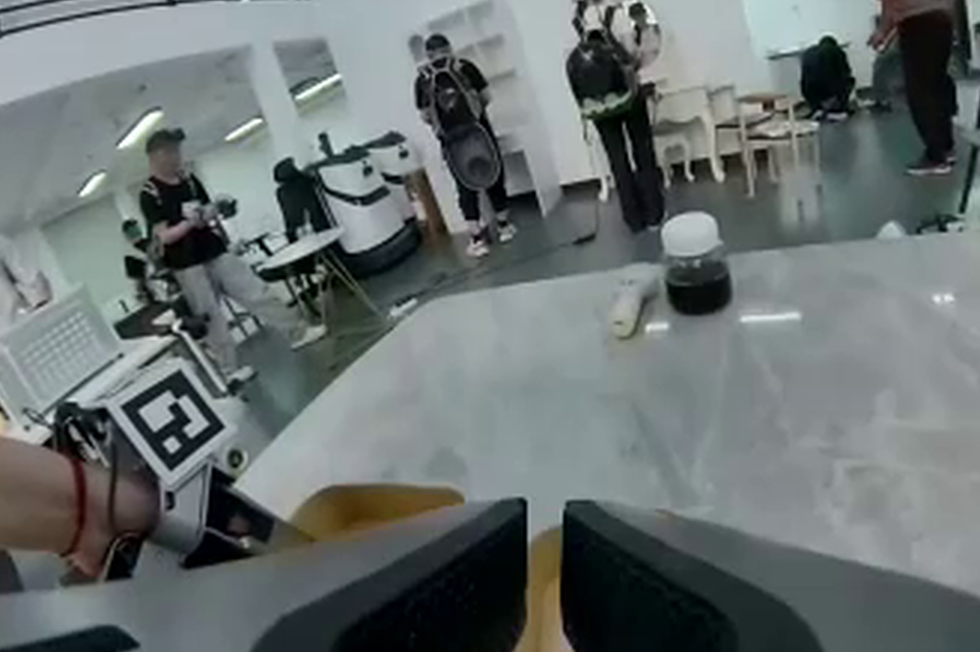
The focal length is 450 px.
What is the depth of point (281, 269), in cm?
276.4
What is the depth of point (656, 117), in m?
3.35
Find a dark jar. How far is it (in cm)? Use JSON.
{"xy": [698, 266], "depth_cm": 49.9}
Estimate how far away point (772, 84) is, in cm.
449.1
